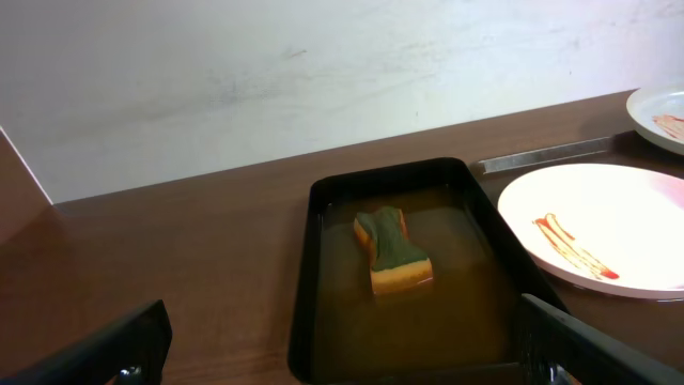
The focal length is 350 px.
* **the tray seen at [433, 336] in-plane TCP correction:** 7cm right, 15cm down.
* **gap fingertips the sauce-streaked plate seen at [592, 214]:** 36cm.
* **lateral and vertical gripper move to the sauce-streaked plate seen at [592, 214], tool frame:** 25cm right, 10cm down.
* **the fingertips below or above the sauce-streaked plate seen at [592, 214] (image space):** Below.
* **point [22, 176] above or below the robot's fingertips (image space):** Above.
